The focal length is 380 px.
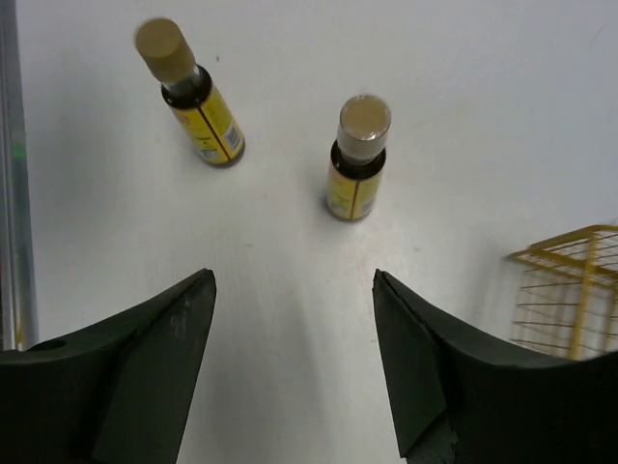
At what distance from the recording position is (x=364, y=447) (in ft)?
1.000

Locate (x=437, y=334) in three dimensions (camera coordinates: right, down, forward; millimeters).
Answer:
(29, 22, 86)

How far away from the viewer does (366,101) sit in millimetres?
198

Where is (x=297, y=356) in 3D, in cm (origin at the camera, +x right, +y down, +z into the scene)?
(-1.0, 10.1, 32.1)

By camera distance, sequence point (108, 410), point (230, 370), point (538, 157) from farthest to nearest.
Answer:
point (538, 157), point (230, 370), point (108, 410)

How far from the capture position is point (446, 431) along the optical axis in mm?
75

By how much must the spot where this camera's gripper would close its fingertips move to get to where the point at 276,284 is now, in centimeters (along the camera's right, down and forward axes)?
(-2.3, 2.5, 18.5)

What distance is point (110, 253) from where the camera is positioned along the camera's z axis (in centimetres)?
34.9

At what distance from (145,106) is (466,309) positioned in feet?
1.180

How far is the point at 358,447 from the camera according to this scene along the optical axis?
30.5 centimetres

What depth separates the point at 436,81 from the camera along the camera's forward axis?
0.363m

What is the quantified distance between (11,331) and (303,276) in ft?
0.885

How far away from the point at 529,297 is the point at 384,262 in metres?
0.126

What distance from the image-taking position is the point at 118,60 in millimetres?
389

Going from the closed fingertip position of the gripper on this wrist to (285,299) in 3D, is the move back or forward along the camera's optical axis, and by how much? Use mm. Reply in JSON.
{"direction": "forward", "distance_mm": 182}

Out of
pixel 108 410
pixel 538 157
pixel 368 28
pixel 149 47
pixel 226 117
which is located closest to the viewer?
pixel 108 410

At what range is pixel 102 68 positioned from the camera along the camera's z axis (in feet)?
1.272

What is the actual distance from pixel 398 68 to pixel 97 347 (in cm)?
37.2

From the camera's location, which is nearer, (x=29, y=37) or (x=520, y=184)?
(x=520, y=184)

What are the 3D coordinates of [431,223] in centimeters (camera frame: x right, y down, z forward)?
(10.9, -1.2, 33.7)

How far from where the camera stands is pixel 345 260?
335 mm

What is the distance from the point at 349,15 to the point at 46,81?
320mm

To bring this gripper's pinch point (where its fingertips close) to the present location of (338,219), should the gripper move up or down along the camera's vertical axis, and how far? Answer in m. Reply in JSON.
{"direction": "up", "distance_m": 0.033}

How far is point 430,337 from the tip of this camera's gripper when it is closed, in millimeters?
73

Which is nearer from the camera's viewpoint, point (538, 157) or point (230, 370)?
point (230, 370)

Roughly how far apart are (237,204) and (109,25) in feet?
0.812
